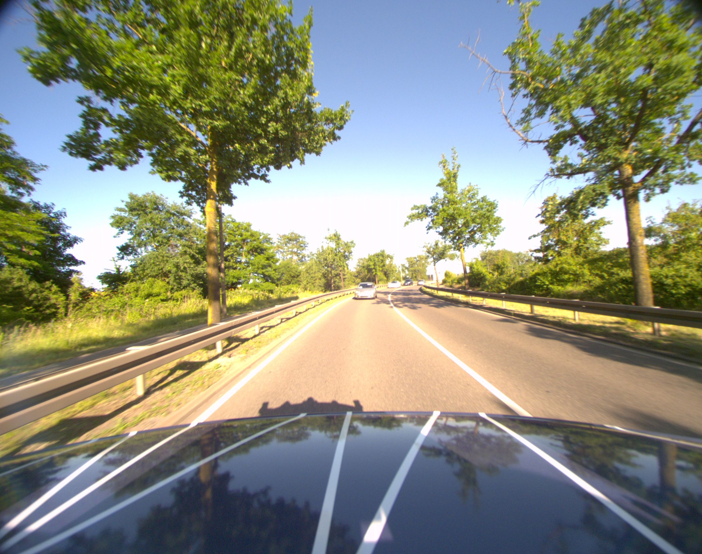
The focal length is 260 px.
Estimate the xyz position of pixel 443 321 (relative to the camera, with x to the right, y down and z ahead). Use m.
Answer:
(3.61, 1.74, 10.03)

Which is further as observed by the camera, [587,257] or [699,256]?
[587,257]

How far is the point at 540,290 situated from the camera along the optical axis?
49.3ft

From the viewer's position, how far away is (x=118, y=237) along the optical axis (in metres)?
22.2

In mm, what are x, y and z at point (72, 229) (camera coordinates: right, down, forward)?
(-19205, -3292, 17810)

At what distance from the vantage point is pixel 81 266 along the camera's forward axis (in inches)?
756

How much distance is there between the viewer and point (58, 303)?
433 inches

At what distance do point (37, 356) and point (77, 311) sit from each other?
994 centimetres

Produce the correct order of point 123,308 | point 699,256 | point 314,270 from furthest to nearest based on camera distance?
point 314,270, point 123,308, point 699,256

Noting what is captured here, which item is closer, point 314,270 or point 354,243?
point 354,243

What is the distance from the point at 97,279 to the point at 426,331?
4094 cm

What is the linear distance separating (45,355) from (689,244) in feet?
73.5

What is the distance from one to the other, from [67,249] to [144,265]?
4836mm

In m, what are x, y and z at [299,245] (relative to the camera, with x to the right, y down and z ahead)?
(-10.73, -6.47, 54.02)

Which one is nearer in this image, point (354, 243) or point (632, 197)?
point (632, 197)

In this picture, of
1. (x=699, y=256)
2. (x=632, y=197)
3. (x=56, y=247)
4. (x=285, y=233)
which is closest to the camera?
(x=632, y=197)

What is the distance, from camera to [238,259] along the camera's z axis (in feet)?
111

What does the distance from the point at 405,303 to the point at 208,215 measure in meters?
14.3

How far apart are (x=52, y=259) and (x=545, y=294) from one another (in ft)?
99.9

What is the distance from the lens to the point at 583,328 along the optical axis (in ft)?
23.8

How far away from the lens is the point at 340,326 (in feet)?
31.3

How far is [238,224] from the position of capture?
33970mm

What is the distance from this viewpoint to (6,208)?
523 inches
